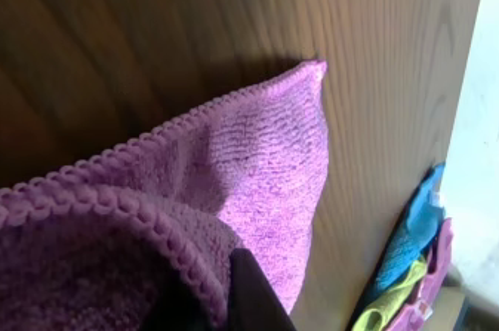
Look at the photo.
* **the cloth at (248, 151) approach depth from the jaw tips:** 41 millimeters.
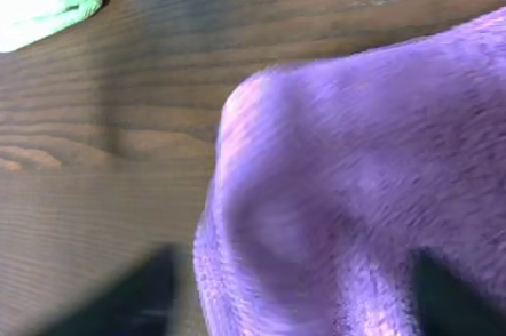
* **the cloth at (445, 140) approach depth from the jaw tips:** 54 millimeters.
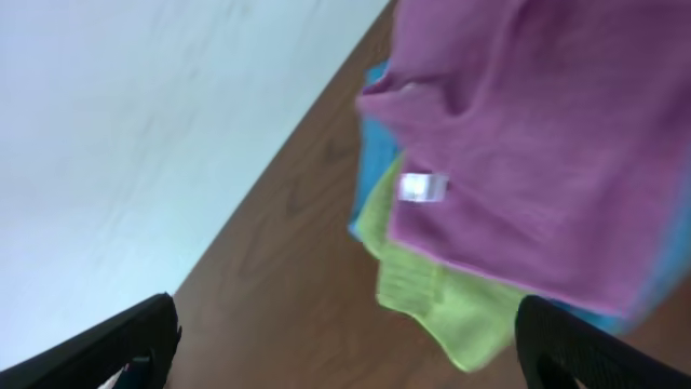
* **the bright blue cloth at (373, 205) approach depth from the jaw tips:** 172 millimeters.
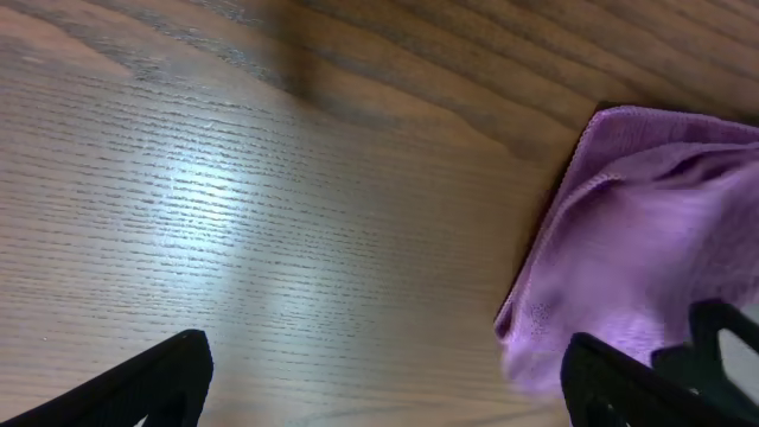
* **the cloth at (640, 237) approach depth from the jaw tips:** 121 millimeters.
